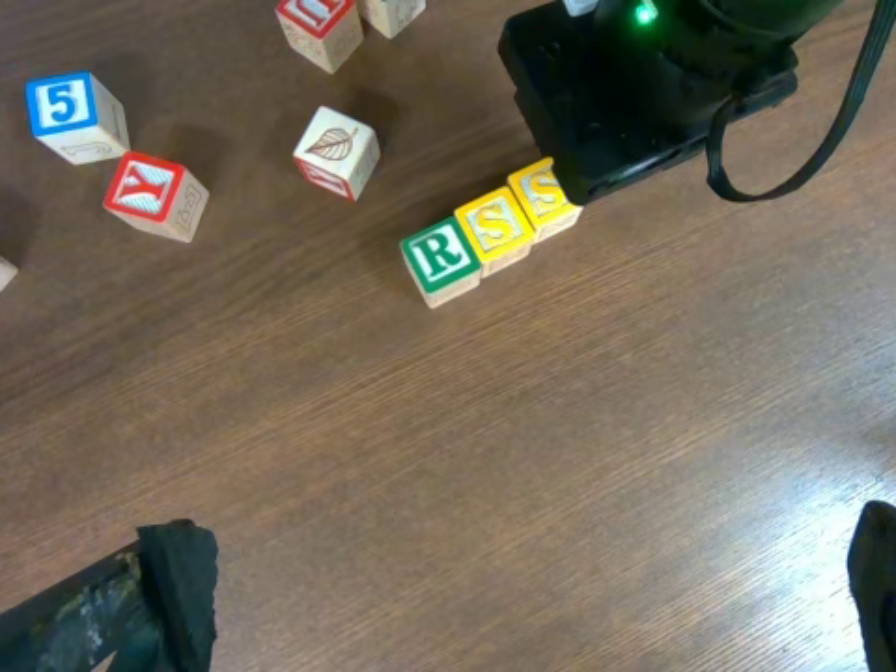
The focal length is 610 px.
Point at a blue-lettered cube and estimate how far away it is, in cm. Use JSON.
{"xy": [75, 111], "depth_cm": 28.9}
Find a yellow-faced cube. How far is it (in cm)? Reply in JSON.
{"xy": [499, 230], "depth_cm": 29.6}
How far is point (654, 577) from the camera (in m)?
0.305
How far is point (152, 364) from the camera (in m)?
0.302
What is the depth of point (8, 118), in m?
0.317
